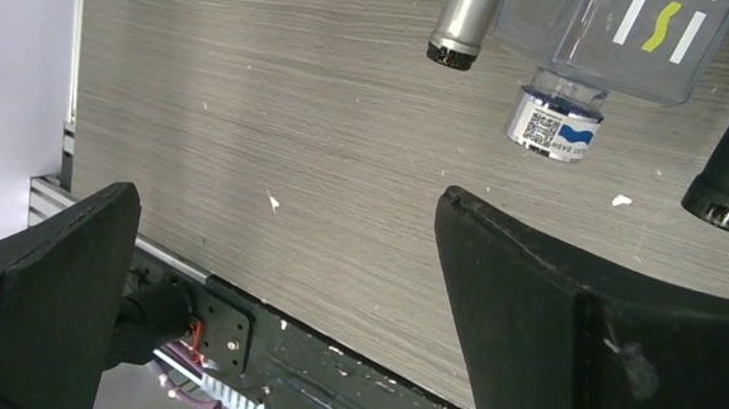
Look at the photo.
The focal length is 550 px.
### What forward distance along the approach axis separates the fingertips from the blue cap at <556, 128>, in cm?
Approx. 5.6 centimeters.

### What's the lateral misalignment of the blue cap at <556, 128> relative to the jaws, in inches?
Looks like 4.2 inches right.

